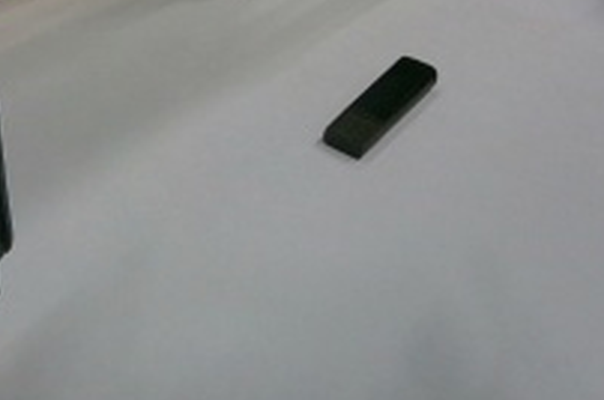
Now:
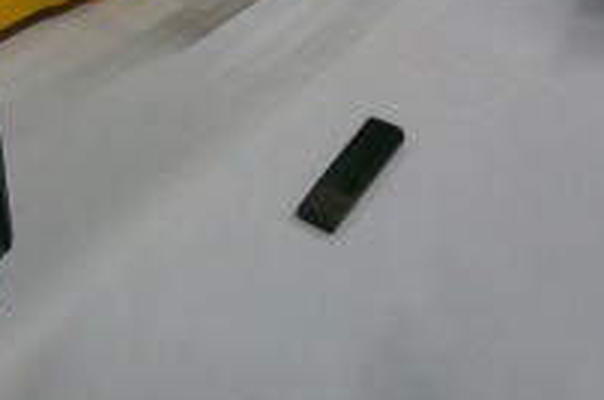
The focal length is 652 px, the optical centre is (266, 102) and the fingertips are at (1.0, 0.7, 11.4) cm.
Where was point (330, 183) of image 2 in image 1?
[359, 111]
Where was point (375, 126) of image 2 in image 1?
[407, 65]
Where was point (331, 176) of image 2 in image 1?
[359, 105]
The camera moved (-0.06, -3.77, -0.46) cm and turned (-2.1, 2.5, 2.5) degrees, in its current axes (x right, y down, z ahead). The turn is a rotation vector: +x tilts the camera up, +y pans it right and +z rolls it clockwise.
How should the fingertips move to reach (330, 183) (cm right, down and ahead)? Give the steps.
Same point in image 1: (359, 111)
Lens distortion: small
Without the rotation = (359, 111) rotated by (2.1, -2.5, -2.5) degrees = (330, 84)
Disparity in y = 84 - 183 = -99 px
Pixels from centre = 84 - 102 = -18 px
Depth = (focal length * move down - pixels from centre * move ahead) / disparity = (652 * (-3.77) - (-18) * (-0.46)) / (-99) = (-2458.04 - 8.28) / (-99) = -2466.32 / (-99) = 24.9 cm
Right of the camera = (x - centre x) * depth / focal length = (330 - 266) * 24.9 / 652 = 2.4 cm
Down from the camera = (y - centre y) * depth / focal length = (183 - 102) * 24.9 / 652 = 3.1 cm
Offset = (right, down, depth) - fingertips = (2.4, 3.1, 24.9) - (1.0, 0.7, 11.4) = (1.4, 2.4, 13.5) cm
Between the fingers? no
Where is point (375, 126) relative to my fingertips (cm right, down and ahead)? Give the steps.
Same point in image 1: (407, 65)
Lens distortion: small
Without the rotation = (407, 65) rotated by (2.1, -2.5, -2.5) degrees = (376, 36)
Disparity in y = 36 - 126 = -90 px
Pixels from centre = 36 - 102 = -66 px
Depth = (focal length * move down - pixels from centre * move ahead) / disparity = (652 * (-3.77) - (-66) * (-0.46)) / (-90) = (-2458.04 - 30.36) / (-90) = -2488.4 / (-90) = 27.6 cm
Right of the camera = (x - centre x) * depth / focal length = (375 - 266) * 27.6 / 652 = 4.6 cm
Down from the camera = (y - centre y) * depth / focal length = (126 - 102) * 27.6 / 652 = 1.0 cm
Offset = (right, down, depth) - fingertips = (4.6, 1.0, 27.6) - (1.0, 0.7, 11.4) = (3.6, 0.3, 16.2) cm
Between the fingers? no
